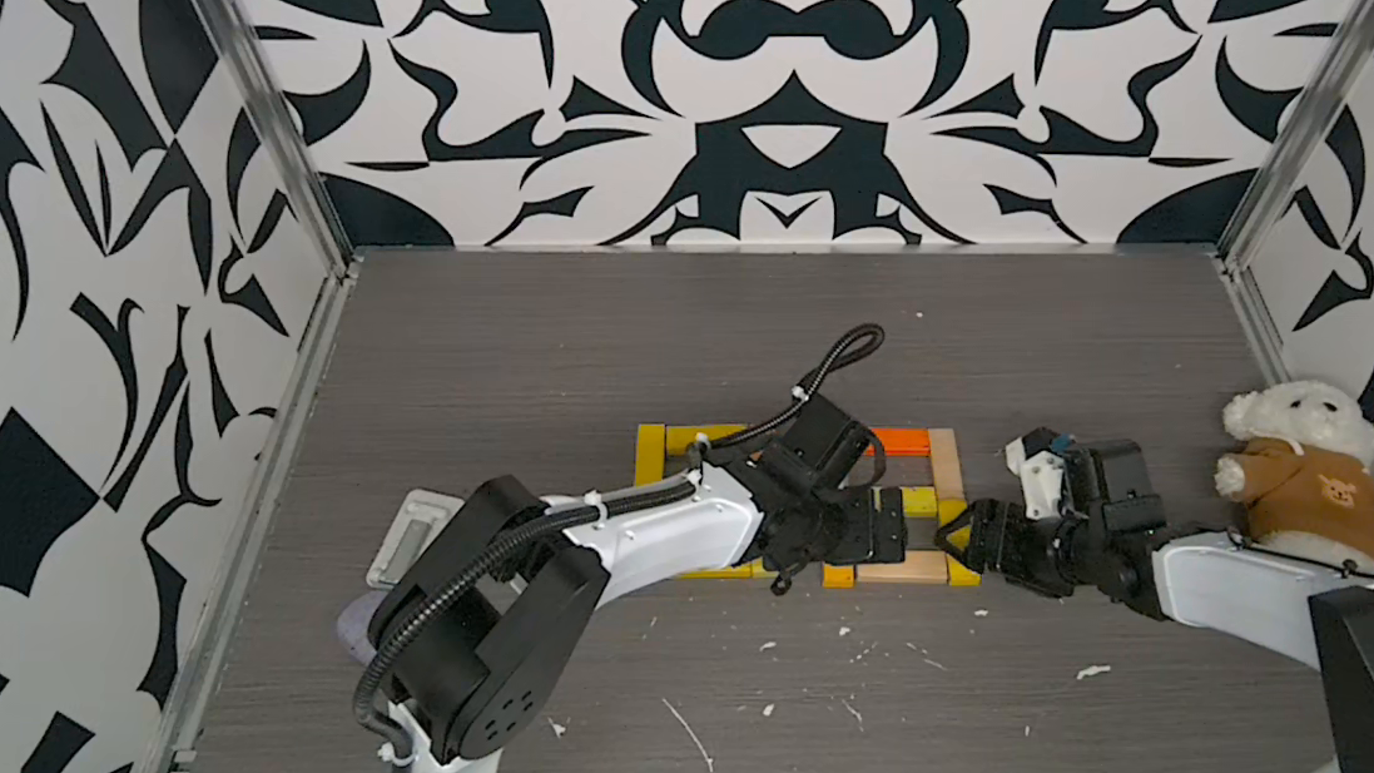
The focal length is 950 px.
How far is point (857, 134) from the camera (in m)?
1.145
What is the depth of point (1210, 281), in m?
1.237
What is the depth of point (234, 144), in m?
1.037
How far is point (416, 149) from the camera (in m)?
1.147
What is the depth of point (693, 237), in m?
1.259
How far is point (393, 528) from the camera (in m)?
0.970
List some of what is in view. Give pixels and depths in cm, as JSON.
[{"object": "white teddy bear brown shirt", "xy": [1301, 461], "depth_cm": 94.3}]
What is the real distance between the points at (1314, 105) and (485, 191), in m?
0.987
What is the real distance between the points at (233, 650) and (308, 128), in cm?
59.2
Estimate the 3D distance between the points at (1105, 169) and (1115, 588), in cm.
64.9
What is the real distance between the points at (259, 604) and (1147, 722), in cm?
86.6
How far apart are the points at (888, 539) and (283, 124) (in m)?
0.822
